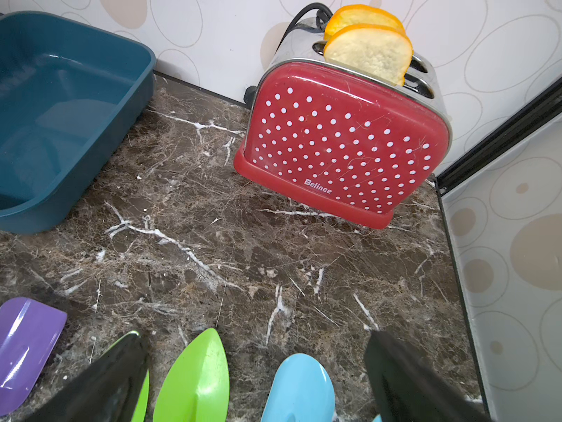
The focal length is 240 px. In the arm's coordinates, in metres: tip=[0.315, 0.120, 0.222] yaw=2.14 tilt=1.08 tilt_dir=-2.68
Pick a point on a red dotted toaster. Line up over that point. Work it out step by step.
Red dotted toaster: at (345, 142)
Where the gripper would land: (220, 369)
Error right in the image ≈ 0.125 m
Error up in the image ≈ 0.219 m
Image right, in the arm's axes = (cos(yaw), sin(yaw)) = (cos(2.14), sin(2.14)) = (-0.539, 0.842)
Image up, in the arm's axes = (-sin(yaw), cos(yaw)) = (-0.842, -0.539)
Move = error right × image right + error up × image up = 0.125 × (-0.539, 0.842) + 0.219 × (-0.842, -0.539) = (-0.252, -0.013) m
Goal = tip + move = (0.315, 0.120) + (-0.252, -0.013) = (0.063, 0.107) m
Distance to move = √((-0.252)² + (-0.013)²) = 0.252 m
Lined up already (within 0.02 m)? 0.252 ≥ 0.02, so no
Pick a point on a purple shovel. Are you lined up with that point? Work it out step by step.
Purple shovel: at (3, 365)
Where the gripper would land: (220, 369)
Error right in the image ≈ -0.209 m
Error up in the image ≈ -0.002 m
Image right, in the arm's axes = (cos(yaw), sin(yaw)) = (cos(2.14), sin(2.14)) = (-0.539, 0.842)
Image up, in the arm's axes = (-sin(yaw), cos(yaw)) = (-0.842, -0.539)
Move = error right × image right + error up × image up = -0.209 × (-0.539, 0.842) + (-0.002) × (-0.842, -0.539) = (0.114, -0.175) m
Goal = tip + move = (0.315, 0.120) + (0.114, -0.175) = (0.429, -0.055) m
Distance to move = √(0.114² + (-0.175)²) = 0.209 m
Lined up (within 0.02 m)? 0.209 ≥ 0.02, so no
